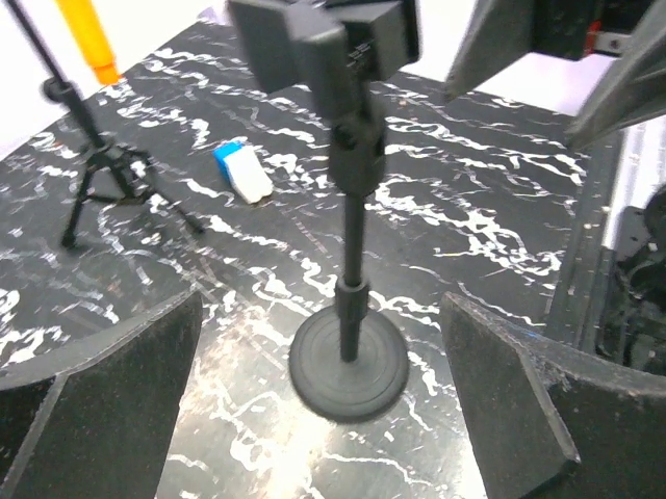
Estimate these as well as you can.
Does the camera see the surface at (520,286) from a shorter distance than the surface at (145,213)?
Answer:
Yep.
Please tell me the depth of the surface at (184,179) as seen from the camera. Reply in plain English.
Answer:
Looking through the camera, the surface at (184,179) is about 520 mm away.
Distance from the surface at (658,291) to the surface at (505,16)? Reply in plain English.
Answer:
The actual distance between the surface at (505,16) and the surface at (658,291) is close to 303 mm.
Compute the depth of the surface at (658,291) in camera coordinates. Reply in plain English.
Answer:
The surface at (658,291) sits 380 mm from the camera.
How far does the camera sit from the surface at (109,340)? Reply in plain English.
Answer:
The surface at (109,340) sits 96 mm from the camera.
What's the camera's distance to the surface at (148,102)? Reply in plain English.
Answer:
Looking through the camera, the surface at (148,102) is about 619 mm away.
